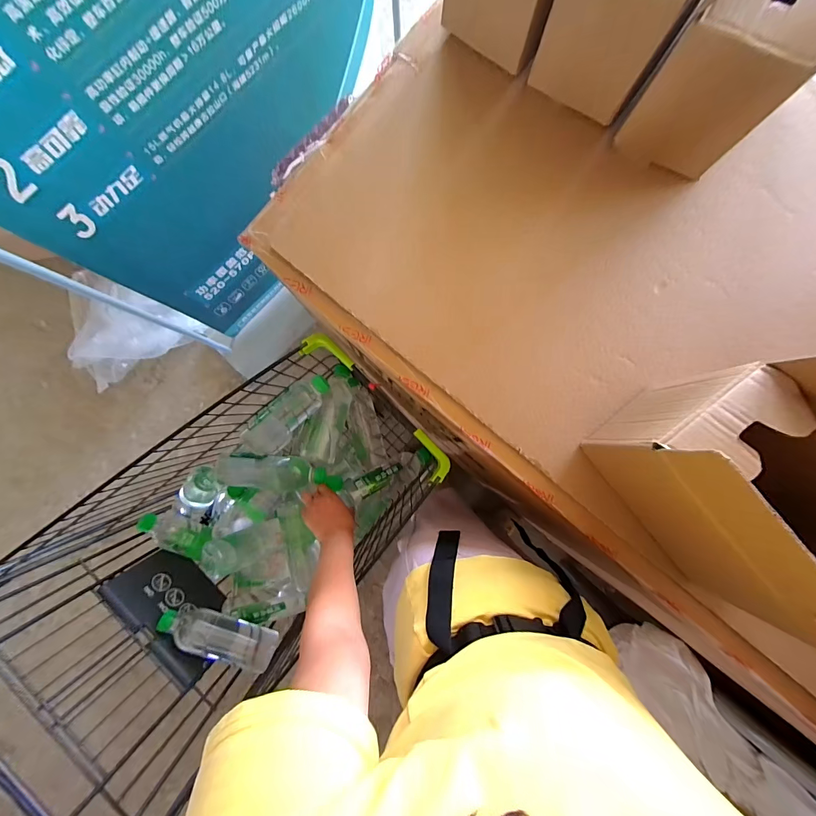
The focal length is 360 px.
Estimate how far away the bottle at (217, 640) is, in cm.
66.3
